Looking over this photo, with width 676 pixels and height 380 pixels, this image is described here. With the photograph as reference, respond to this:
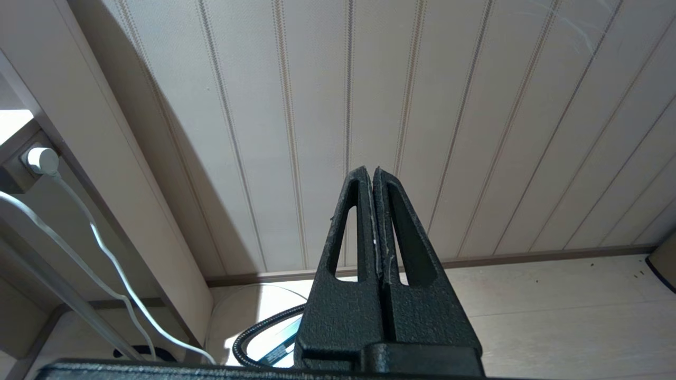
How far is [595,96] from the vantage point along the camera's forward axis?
77.2 centimetres

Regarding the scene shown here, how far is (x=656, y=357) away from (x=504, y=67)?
1047 mm

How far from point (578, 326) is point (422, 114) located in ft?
2.968

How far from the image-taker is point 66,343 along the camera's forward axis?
3.543 feet

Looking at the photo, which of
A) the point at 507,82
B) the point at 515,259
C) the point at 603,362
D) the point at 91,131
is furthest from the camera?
the point at 515,259

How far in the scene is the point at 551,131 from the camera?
0.841m

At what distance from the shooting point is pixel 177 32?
0.636 meters

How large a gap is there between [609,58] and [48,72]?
1.021 m

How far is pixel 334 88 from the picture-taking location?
29.11 inches

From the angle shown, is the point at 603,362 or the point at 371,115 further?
the point at 603,362

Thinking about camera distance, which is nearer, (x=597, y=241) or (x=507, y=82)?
(x=507, y=82)

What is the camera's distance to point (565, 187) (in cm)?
99.1

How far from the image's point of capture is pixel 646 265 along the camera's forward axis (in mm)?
1235

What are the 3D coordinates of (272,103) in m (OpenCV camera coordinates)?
(-0.151, -0.195, 0.756)

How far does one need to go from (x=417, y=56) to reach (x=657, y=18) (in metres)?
0.458

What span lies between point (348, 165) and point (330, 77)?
25.0 centimetres

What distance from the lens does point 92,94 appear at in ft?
1.981

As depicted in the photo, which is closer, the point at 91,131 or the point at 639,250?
the point at 91,131

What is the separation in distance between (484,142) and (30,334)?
4.768ft

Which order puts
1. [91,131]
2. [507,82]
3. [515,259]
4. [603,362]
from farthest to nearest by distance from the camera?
[515,259] > [603,362] > [507,82] > [91,131]

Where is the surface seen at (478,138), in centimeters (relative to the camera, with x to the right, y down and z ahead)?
(34.6, -13.3, 85.2)

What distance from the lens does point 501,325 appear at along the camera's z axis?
3.612ft

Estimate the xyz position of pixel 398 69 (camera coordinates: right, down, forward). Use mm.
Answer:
(122, -256, 714)
